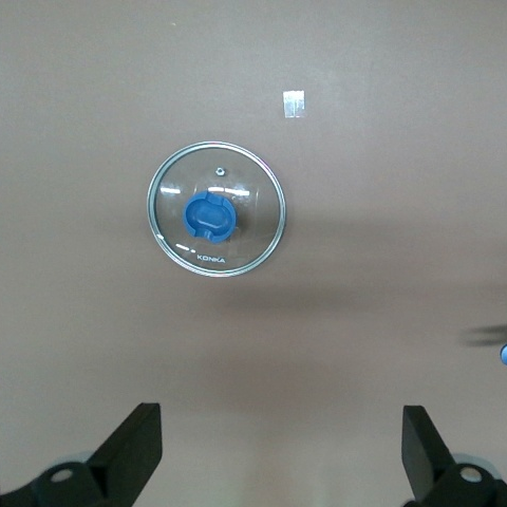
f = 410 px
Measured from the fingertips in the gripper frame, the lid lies 98 mm to the left, 106 mm up and 316 mm forward.
